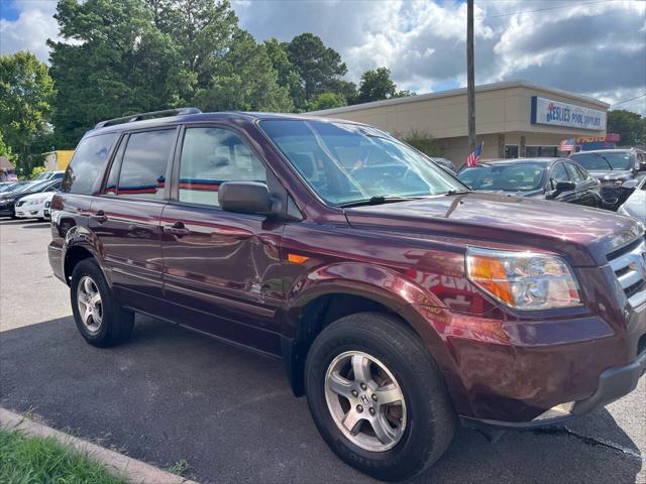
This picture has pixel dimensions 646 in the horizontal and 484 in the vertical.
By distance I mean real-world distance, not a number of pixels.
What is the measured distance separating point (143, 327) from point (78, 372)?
117 cm

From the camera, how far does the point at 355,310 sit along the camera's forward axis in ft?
9.44

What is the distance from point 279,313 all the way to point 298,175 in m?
0.82

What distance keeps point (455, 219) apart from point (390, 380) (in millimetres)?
876

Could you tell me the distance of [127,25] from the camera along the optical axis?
113 feet

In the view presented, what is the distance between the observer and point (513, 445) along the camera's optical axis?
9.91 ft

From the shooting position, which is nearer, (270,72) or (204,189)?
(204,189)

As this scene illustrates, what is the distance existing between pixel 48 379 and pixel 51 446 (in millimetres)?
1545

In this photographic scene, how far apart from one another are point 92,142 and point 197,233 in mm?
2198

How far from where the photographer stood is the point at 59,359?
4531 mm

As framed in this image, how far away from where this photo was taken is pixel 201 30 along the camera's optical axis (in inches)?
1486

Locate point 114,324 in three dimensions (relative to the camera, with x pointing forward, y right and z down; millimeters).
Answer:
(4547, -1825, 720)

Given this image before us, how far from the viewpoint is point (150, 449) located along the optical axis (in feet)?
9.98

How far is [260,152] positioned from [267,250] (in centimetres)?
63

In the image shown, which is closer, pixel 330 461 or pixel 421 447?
pixel 421 447

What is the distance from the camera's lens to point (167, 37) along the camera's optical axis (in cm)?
3541

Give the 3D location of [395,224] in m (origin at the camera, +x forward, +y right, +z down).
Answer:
(2.65, 0.37, -0.09)

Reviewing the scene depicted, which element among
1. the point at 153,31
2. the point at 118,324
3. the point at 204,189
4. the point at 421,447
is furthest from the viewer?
the point at 153,31

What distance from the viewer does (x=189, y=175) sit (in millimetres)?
3754

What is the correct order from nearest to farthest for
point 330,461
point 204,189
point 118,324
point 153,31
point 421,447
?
1. point 421,447
2. point 330,461
3. point 204,189
4. point 118,324
5. point 153,31

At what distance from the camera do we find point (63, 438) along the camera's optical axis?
2.96 m

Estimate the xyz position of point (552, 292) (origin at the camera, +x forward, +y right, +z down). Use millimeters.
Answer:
(2266, 1002, 222)

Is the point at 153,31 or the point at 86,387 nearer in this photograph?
the point at 86,387
